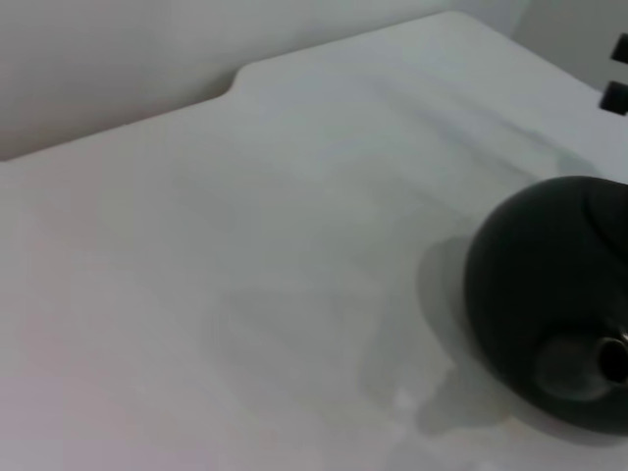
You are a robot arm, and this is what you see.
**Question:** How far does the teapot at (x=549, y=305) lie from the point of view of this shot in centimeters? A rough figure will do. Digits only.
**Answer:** 26

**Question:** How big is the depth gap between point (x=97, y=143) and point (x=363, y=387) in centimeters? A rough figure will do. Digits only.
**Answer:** 7

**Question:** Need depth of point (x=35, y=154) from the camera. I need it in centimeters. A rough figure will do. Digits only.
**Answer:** 32

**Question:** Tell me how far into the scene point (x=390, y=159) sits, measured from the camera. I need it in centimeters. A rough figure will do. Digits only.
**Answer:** 42

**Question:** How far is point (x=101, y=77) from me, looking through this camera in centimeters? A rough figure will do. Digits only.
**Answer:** 35

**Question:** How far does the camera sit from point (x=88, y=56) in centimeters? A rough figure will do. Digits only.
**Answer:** 33

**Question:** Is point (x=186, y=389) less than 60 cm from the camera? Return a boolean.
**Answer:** True

